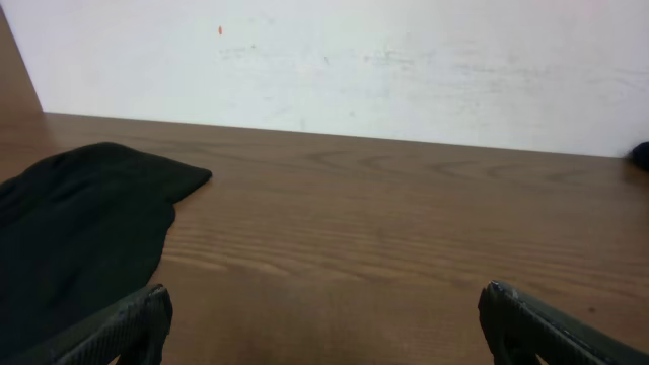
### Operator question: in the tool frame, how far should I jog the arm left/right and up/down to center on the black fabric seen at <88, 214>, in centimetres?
It's 26.7cm left and 12.0cm down.

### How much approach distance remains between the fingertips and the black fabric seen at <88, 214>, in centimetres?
Approx. 24.1cm.

